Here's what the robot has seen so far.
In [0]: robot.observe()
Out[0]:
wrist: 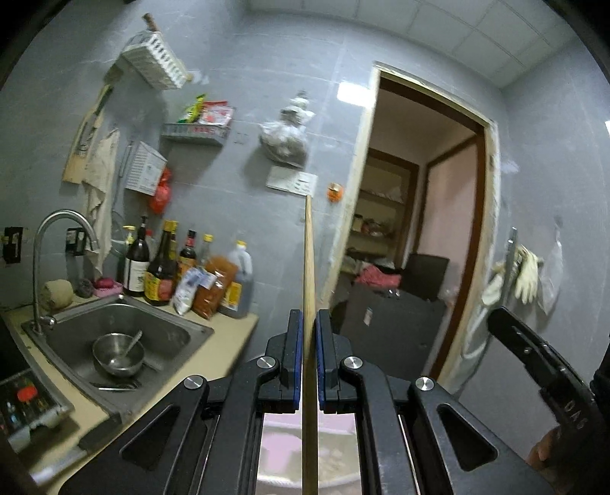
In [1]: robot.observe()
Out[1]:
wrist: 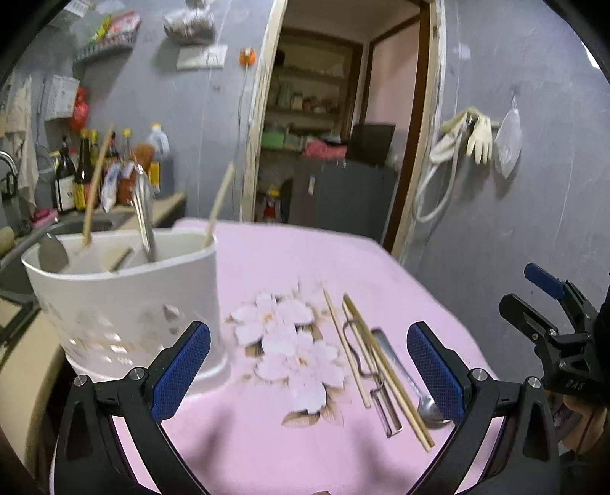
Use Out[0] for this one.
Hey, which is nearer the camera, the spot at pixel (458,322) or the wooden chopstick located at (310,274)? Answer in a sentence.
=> In the depth comparison of the spot at pixel (458,322) and the wooden chopstick located at (310,274), the closer one is the wooden chopstick located at (310,274).
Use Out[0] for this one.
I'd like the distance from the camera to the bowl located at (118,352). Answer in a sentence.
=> In camera coordinates, the bowl located at (118,352) has a depth of 48 centimeters.
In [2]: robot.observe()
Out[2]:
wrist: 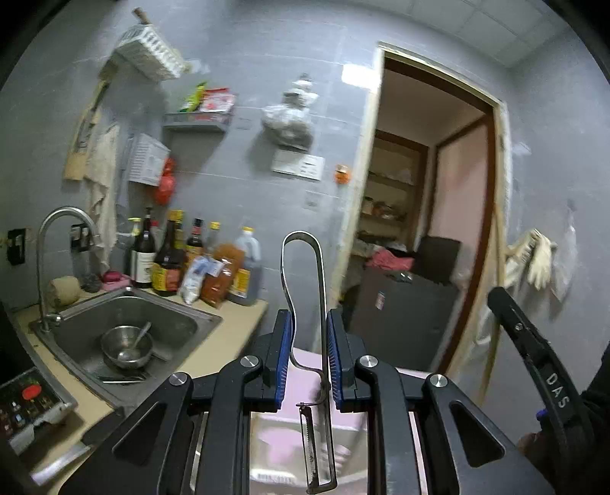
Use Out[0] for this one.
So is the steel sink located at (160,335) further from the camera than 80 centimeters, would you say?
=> no
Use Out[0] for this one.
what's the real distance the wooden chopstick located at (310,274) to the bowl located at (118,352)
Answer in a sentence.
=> A straight line from the wooden chopstick located at (310,274) to the bowl located at (118,352) would be 69 centimeters long.
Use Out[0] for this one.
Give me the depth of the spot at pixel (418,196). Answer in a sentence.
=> Looking through the camera, the spot at pixel (418,196) is about 202 centimeters away.
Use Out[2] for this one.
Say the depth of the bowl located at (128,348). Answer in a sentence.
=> The estimated depth of the bowl located at (128,348) from the camera is 50 centimeters.
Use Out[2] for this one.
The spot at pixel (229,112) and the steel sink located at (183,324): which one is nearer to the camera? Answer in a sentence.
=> From the camera's viewpoint, the closer of the spot at pixel (229,112) and the steel sink located at (183,324) is the steel sink located at (183,324).
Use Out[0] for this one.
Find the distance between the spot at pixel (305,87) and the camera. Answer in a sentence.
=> The scene depth at the spot at pixel (305,87) is 80 centimeters.
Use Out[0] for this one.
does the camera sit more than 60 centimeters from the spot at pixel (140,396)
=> no
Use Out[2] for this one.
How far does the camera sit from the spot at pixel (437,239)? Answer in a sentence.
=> The photo places the spot at pixel (437,239) at a depth of 145 centimeters.
